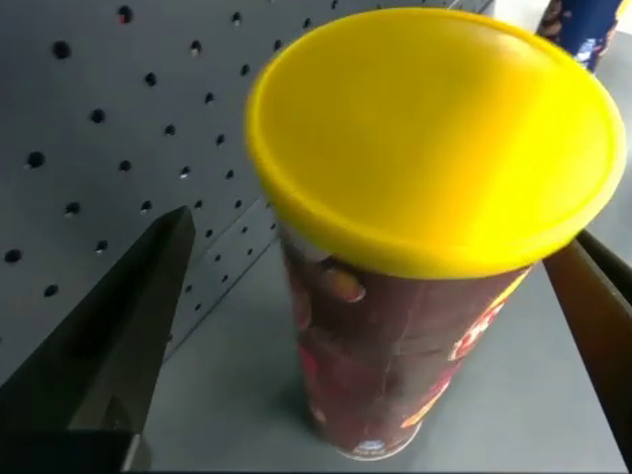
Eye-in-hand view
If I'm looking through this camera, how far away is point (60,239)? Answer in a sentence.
The distance from the camera to point (60,239) is 18.8 centimeters.
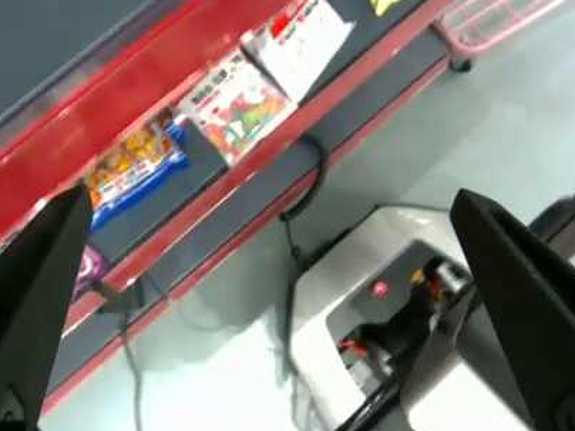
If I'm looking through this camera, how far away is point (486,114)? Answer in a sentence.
The distance from the camera to point (486,114) is 123.3 centimeters.
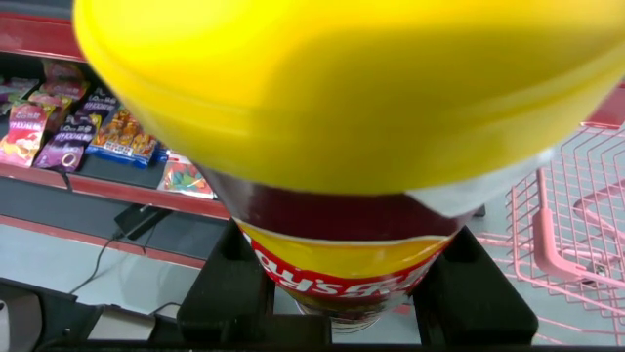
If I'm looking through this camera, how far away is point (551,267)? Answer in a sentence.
The distance from the camera to point (551,267) is 38.2 centimeters.
